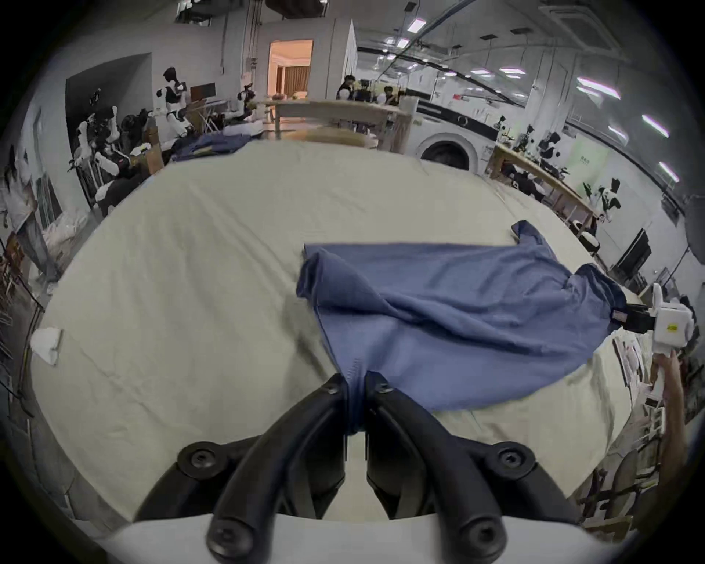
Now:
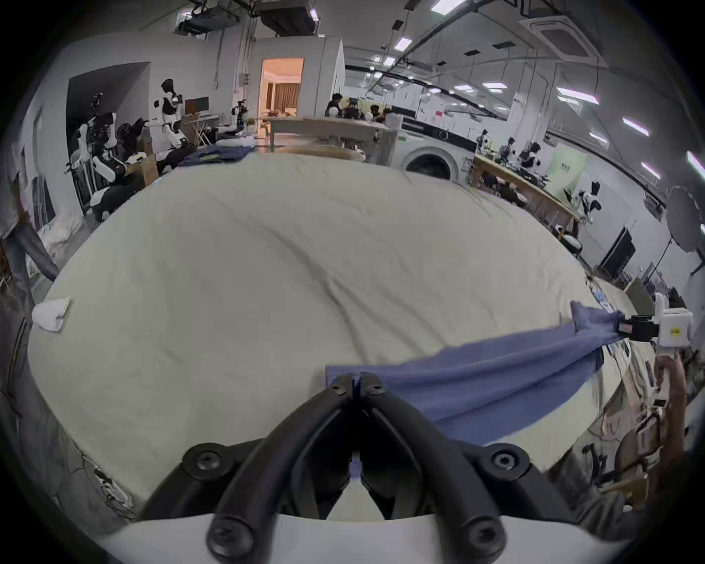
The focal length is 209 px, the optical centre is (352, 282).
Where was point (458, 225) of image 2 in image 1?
[481, 231]
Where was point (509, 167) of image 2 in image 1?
[528, 156]
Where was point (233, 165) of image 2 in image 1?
[228, 158]
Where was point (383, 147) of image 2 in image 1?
[398, 132]
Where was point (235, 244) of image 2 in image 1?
[213, 267]
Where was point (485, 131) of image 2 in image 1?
[502, 118]
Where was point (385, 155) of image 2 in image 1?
[399, 140]
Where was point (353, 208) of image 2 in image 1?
[358, 211]
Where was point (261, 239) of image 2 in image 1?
[243, 259]
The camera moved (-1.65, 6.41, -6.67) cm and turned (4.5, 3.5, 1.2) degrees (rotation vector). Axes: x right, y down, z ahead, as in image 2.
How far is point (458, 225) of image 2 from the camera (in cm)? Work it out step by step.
Match in image 1: (481, 231)
Lens distortion: too large to triangulate
Depth ≈ 51.4 cm
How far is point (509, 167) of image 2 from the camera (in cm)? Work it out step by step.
Match in image 1: (528, 156)
Lens distortion: too large to triangulate
Depth ≈ 365.7 cm
